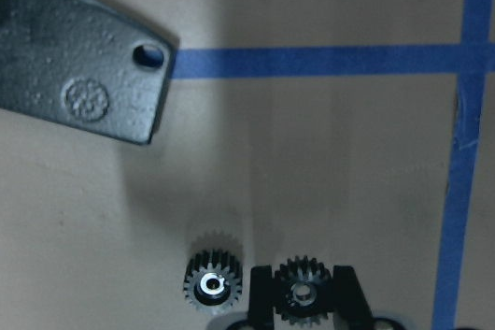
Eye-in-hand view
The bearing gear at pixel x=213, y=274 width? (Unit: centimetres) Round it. Close to 2 centimetres.
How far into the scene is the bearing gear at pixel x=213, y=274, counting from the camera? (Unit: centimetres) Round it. 16 centimetres, roughly.
